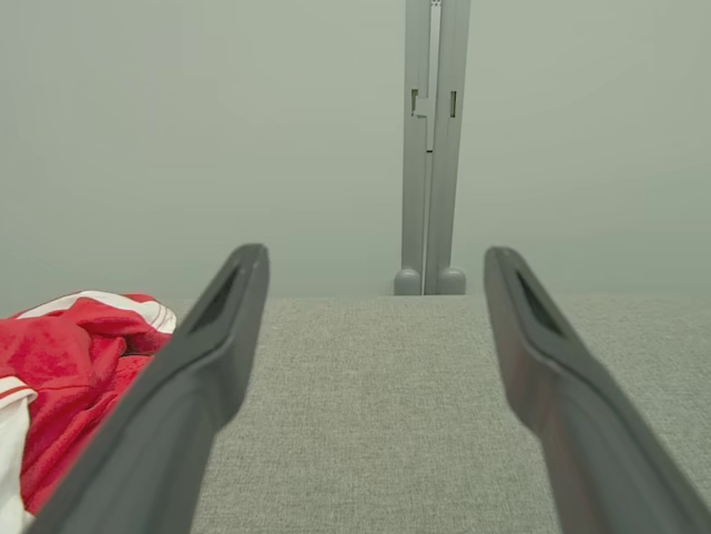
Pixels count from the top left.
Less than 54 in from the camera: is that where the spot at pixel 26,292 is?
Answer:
Yes
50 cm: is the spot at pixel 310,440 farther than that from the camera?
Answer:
No
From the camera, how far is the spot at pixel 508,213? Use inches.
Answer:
30.9 in
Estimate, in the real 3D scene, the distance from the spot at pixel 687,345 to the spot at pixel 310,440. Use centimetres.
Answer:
28.5 cm
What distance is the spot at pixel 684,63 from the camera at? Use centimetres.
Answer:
69.6 cm
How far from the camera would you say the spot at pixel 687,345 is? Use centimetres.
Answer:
39.7 cm
